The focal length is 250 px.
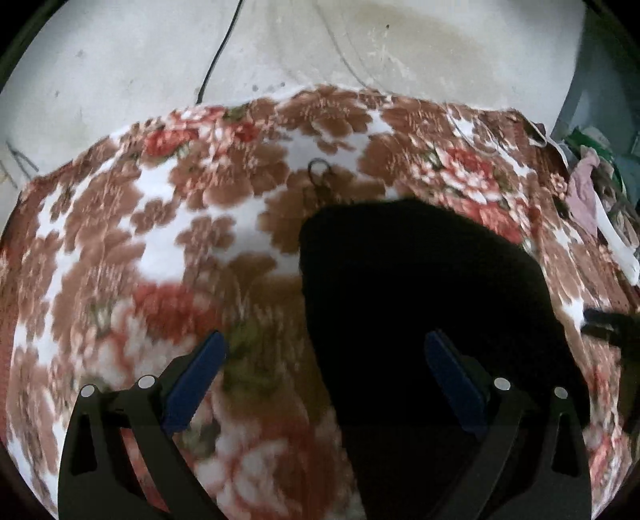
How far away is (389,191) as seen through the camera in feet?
1.256

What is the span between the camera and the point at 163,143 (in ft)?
1.240

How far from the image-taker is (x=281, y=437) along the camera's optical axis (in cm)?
18.0

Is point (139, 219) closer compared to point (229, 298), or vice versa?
point (229, 298)

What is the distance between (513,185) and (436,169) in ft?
0.822

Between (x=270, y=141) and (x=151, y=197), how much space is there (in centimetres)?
22.9

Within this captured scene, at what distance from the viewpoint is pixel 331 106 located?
465 millimetres

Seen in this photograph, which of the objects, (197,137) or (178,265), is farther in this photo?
(197,137)

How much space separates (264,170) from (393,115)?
34.5cm

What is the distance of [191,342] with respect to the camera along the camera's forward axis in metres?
0.218

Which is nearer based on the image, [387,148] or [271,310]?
[271,310]

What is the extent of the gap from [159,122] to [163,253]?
385 mm

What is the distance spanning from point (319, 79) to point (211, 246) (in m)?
0.477

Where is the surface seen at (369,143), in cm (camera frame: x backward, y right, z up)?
(-43.3, 8.8, 23.6)

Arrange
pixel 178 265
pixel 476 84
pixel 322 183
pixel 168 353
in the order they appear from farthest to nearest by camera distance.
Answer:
pixel 476 84 > pixel 322 183 > pixel 178 265 > pixel 168 353

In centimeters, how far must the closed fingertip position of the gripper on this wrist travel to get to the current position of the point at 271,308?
13.4

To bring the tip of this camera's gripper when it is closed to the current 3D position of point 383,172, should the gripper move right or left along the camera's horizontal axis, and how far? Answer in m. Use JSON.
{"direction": "right", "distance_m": 0.106}

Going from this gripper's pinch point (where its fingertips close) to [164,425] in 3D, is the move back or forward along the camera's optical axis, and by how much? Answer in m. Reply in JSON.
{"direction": "back", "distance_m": 0.081}

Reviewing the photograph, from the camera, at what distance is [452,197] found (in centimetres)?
40.1

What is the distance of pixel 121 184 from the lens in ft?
1.079

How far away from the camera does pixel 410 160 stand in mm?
442

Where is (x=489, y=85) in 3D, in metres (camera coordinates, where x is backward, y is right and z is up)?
(-0.482, 0.523, 0.567)

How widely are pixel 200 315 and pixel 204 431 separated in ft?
0.404

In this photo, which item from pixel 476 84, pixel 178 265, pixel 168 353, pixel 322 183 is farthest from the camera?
pixel 476 84

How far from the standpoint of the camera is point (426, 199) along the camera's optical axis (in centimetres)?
38.3

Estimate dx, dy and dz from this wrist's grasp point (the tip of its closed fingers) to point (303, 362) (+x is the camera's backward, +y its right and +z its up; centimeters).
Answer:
(-9.3, -2.0, -6.0)

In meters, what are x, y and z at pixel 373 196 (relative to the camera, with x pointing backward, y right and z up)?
(-0.375, 0.077, 0.109)
